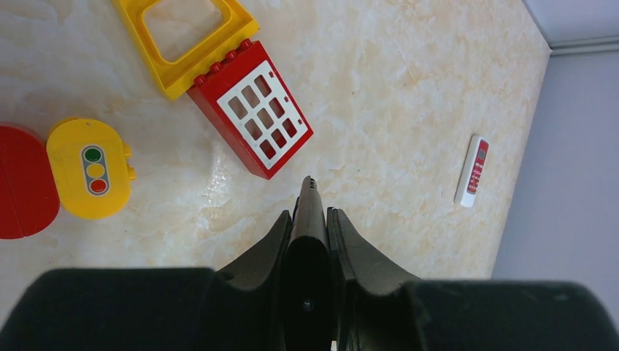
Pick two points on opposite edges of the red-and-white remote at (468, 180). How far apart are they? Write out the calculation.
Actual size ≈ 13.4 cm
Edge pixels: (462, 206), (481, 136)
Size in the image = √((481 − 462)² + (206 − 136)²) = 73 px
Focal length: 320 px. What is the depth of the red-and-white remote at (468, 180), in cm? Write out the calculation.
Distance = focal length × actual size / size in the image = 320 × 13.4 / 73 = 58.7 cm
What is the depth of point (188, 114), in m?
0.254
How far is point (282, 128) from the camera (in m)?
0.274
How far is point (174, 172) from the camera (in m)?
0.255
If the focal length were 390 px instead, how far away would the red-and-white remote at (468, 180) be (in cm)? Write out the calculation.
Distance = focal length × actual size / size in the image = 390 × 13.4 / 73 = 71.6 cm
